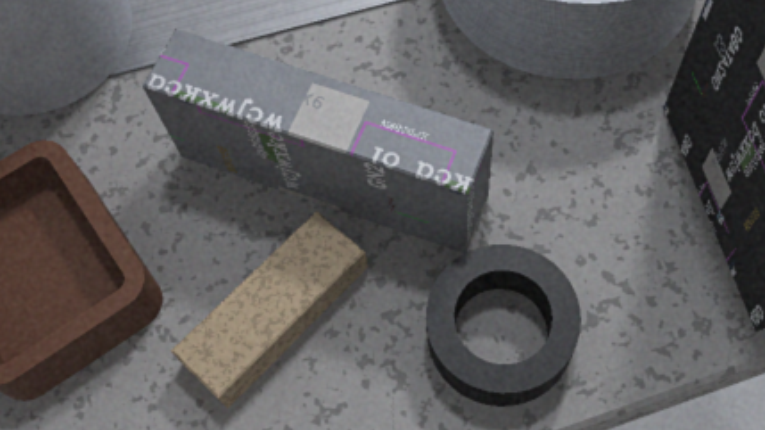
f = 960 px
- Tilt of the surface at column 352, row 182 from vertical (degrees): 0
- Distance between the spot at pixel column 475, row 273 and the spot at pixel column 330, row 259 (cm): 4.9
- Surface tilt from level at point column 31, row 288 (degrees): 0
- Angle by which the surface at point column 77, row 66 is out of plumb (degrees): 3
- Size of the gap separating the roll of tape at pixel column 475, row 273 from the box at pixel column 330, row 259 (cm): 2.7
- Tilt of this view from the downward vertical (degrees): 24
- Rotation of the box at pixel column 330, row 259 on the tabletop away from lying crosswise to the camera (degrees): 46
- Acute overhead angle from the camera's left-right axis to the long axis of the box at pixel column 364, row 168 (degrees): 22
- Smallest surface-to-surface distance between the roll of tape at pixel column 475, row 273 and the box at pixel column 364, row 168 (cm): 0.6
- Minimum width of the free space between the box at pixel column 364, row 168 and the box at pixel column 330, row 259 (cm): 0.8
